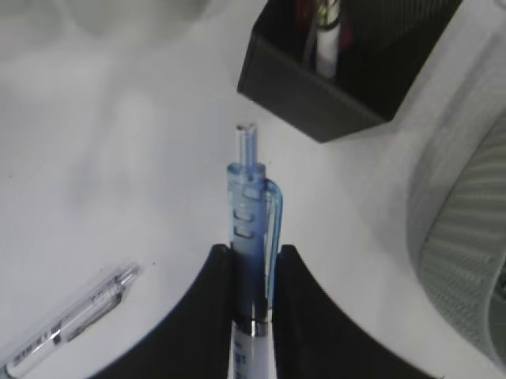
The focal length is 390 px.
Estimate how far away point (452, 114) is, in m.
0.283
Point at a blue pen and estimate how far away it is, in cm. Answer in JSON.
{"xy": [255, 197], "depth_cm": 10.5}
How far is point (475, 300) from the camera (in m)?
0.194
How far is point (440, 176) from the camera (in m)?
0.282
